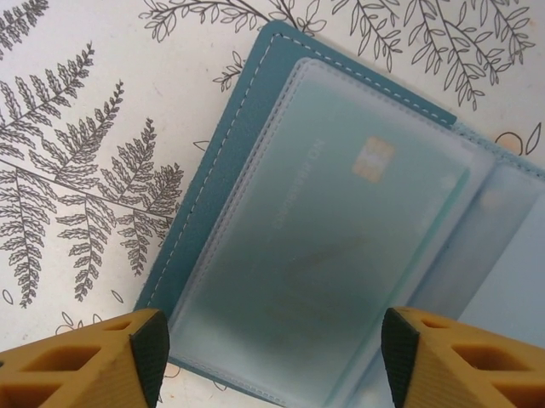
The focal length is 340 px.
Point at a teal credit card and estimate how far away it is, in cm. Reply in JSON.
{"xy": [349, 187], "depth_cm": 9.4}
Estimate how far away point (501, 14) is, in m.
0.093
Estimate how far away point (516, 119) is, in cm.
9.8
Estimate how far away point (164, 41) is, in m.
0.093
